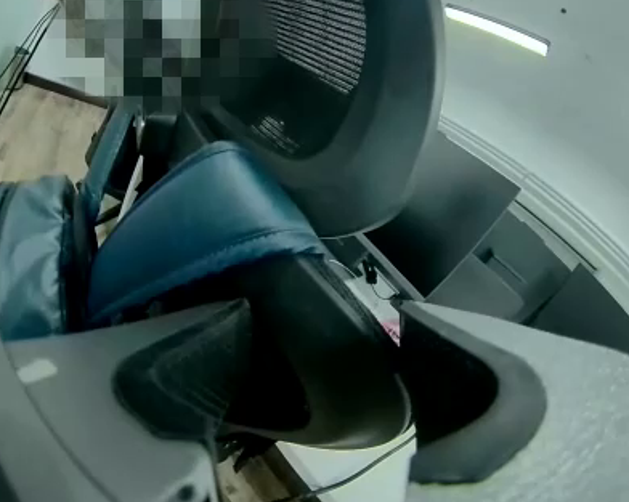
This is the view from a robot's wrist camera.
(1) Can you tell how far the spot at pixel (411, 286) is from the camera?
[A] 0.86 m
[B] 0.49 m
Solution: [B]
(2) What's the distance to the spot at pixel (450, 129) from the camera position?
[A] 0.34 m
[B] 1.35 m
[C] 0.68 m
[D] 2.71 m
Solution: [D]
(3) Which is the far one, the spot at pixel (531, 85) or the spot at pixel (347, 242)?
[A] the spot at pixel (347, 242)
[B] the spot at pixel (531, 85)
Solution: [B]
(4) What is the distance between the spot at pixel (501, 97) and the spot at pixel (411, 286), measured point to point?
[A] 1.55 m
[B] 3.40 m
Solution: [B]
(5) Which is closer to where the photo was taken from, the spot at pixel (522, 207) or the spot at pixel (406, 271)?
[A] the spot at pixel (522, 207)
[B] the spot at pixel (406, 271)
Solution: [B]
